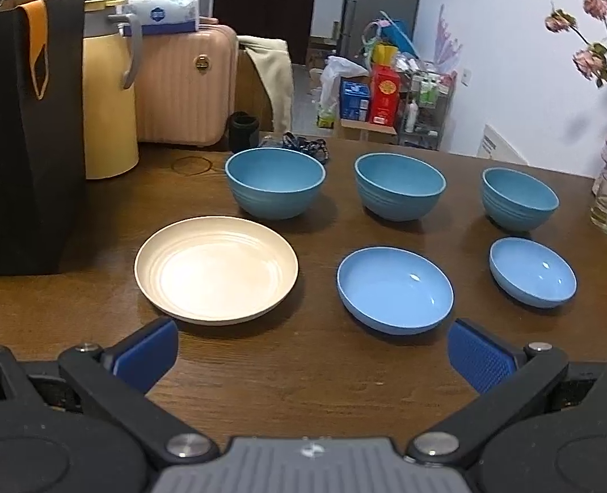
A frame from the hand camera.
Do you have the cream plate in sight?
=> yes
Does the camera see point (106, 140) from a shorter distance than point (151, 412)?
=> no
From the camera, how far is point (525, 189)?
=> The distance from the camera to point (525, 189) is 74.3 cm.
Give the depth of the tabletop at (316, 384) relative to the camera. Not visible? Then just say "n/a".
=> Seen from the camera, the tabletop at (316, 384) lies at a depth of 42.0 cm.
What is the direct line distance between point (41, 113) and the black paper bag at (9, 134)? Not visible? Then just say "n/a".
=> As the crow flies, point (41, 113) to the black paper bag at (9, 134) is 6.2 cm.
